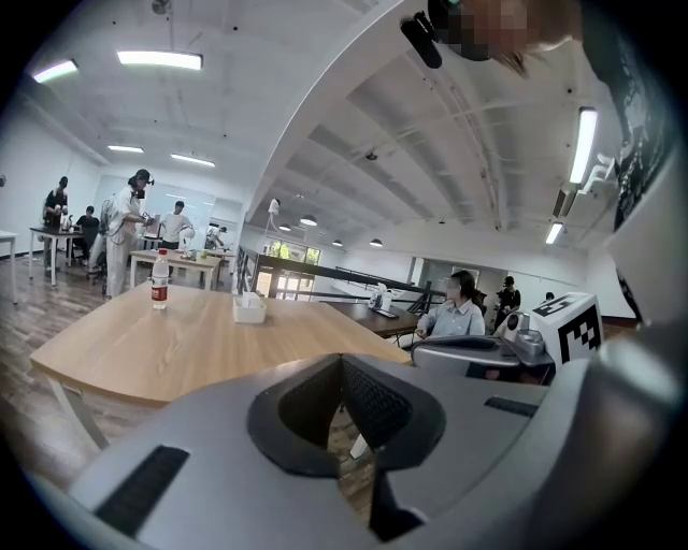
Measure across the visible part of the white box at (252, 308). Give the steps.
Actual size ≈ 12.5 cm
Edge pixels: (233, 308), (266, 308)
Size in the image = 266 - 233 = 33 px
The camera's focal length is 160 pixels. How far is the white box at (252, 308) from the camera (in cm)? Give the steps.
Depth = focal length * actual size / size in the image = 160 * 12.5 / 33 = 60.6 cm
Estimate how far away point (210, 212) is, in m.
3.724
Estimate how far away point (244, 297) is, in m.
0.616
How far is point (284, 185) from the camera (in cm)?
473.9
